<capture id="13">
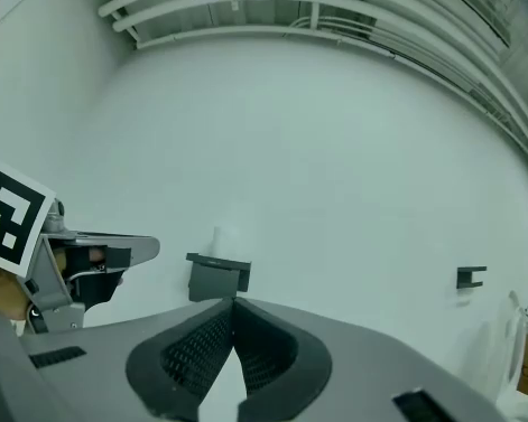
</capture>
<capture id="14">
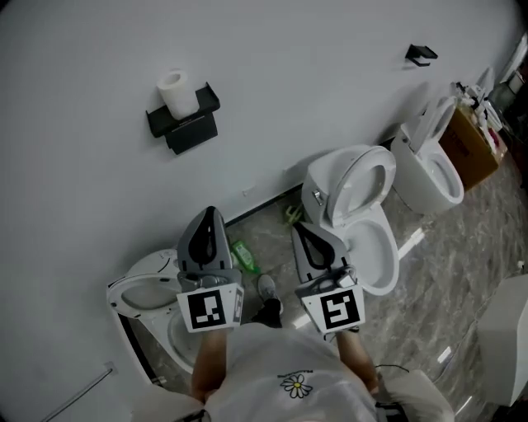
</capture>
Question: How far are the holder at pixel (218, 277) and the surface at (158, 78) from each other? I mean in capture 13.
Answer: About 1.221 m.

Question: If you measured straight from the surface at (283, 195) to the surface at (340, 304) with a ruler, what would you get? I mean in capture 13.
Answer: Somewhere around 0.399 m.

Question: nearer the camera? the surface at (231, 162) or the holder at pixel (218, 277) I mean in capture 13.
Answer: Should be the holder at pixel (218, 277).

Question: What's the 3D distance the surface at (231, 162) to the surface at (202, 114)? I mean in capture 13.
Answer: Roughly 0.318 m in a straight line.

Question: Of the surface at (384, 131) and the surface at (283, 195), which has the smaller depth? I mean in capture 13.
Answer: The surface at (283, 195).

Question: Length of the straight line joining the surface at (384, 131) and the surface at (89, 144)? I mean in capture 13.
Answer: Close to 1.565 m.

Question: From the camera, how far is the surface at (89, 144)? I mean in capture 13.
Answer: It's about 0.640 m away.

